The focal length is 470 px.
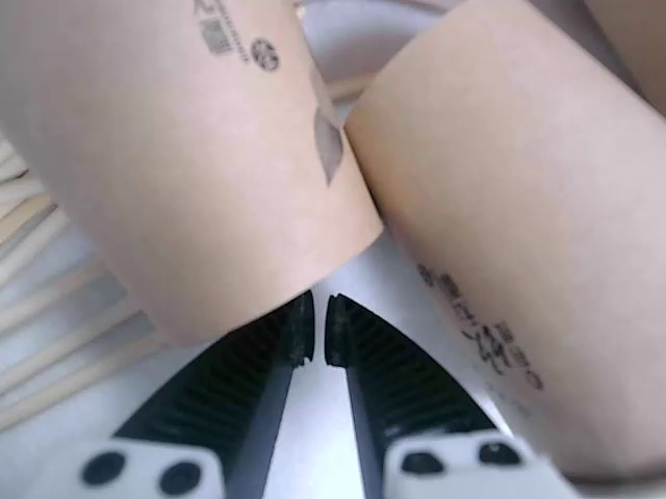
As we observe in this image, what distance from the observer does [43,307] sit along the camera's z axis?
13.4 cm

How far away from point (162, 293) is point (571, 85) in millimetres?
87

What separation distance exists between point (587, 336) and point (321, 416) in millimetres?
80

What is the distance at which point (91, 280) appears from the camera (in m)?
0.14

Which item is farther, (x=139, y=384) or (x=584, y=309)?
(x=139, y=384)

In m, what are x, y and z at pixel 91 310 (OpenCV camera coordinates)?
(-0.072, 0.017, 0.135)

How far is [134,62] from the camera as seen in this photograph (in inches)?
3.03

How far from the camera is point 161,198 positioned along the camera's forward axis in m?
0.08

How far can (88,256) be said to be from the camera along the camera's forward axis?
0.14 m

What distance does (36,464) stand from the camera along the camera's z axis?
13.3cm

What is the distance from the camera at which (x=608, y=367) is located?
79 millimetres

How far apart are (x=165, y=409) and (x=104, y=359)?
0.182 feet

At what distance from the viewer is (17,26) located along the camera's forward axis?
0.07 m

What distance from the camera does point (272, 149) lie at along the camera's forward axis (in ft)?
0.28

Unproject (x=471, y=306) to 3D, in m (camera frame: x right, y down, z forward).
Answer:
(0.026, 0.011, 0.095)

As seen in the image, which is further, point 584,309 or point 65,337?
point 65,337

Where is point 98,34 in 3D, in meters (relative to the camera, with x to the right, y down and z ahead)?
(-0.039, -0.035, 0.075)

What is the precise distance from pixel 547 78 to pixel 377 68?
0.06 m

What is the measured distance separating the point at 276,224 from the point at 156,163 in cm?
2.3

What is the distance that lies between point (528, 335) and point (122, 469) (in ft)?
0.24

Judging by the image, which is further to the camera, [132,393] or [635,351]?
[132,393]
